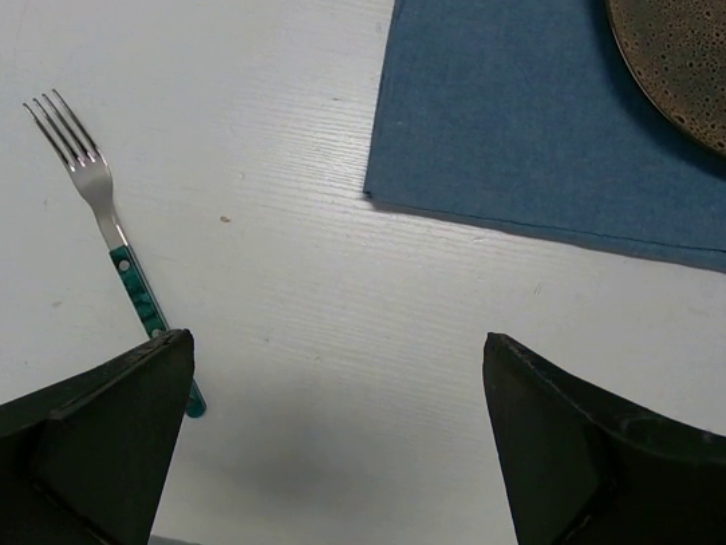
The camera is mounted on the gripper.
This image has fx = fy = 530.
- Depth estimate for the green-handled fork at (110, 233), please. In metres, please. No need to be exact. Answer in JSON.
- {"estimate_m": 0.33}
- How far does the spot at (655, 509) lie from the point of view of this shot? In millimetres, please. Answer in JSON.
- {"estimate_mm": 63}
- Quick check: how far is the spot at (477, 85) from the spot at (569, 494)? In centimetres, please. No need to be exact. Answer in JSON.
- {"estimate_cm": 29}
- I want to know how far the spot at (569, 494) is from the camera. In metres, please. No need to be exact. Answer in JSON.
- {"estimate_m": 0.09}
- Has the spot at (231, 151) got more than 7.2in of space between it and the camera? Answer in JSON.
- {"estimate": true}
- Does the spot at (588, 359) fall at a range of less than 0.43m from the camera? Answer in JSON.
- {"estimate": true}
